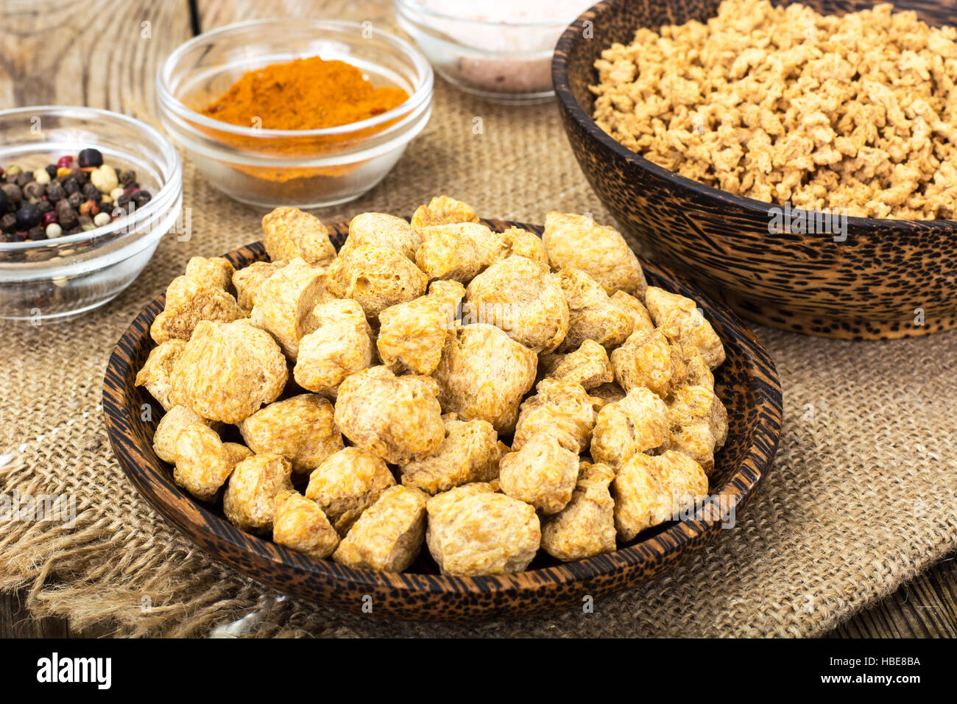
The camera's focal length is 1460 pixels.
is the wooden bowl with soy chunks at (443, 412) nearer to camera compared to the orange spice powder
True or false?
True
please estimate depth for the glass bowl with orange spice at (295, 107)
0.519 m
What distance is the point at (928, 603) from the camera at?
0.410 m
Please determine how far apart the glass bowl with orange spice at (295, 107) and the glass bowl rim at (290, 134) are.
0.030 m
What's the distance from my viewpoint to the glass bowl rim at (290, 134)?
0.492 m
Quick one: depth of the point at (251, 501)?
0.365 m
Could you estimate how far the point at (121, 382) is from the camera?
0.395 m
Tell me the distance between the camera and the point at (659, 550).
0.356 m
